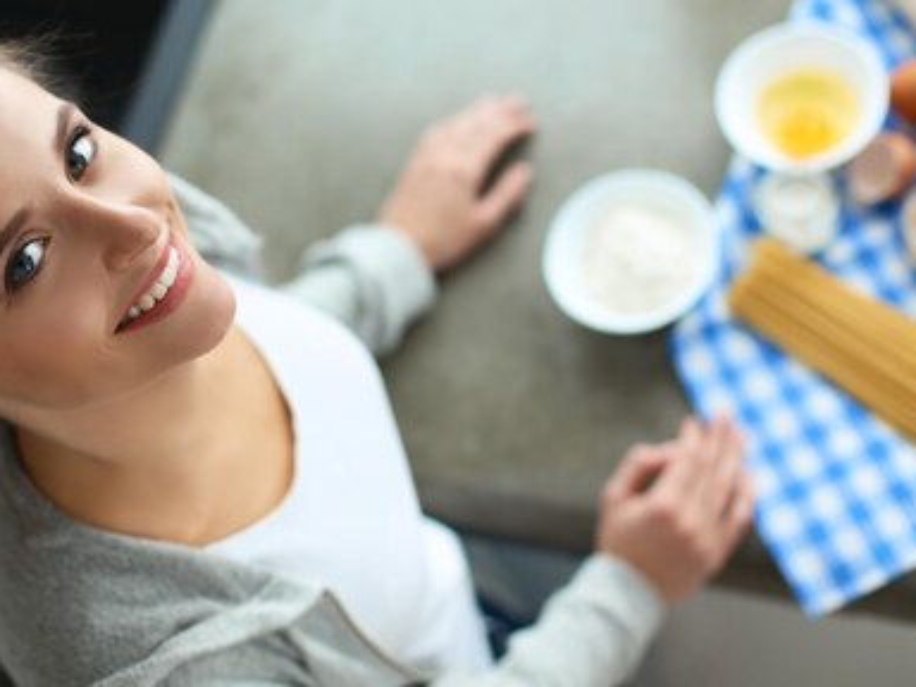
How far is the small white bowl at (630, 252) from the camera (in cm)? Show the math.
Endpoints: (542, 252), (718, 252)
Physical span ~ 14.0 cm
Apparent span = 718 - 542 = 176 px
Focal length ~ 1370 px
Distance = focal length * physical span / apparent span = 1370 * 14.0 / 176 = 109.0 cm
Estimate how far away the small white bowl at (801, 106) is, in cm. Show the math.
Endpoints: (713, 98), (889, 98)
Physical span ~ 14.0 cm
Apparent span = 889 - 713 = 176 px
Distance = focal length * physical span / apparent span = 1370 * 14.0 / 176 = 109.0 cm
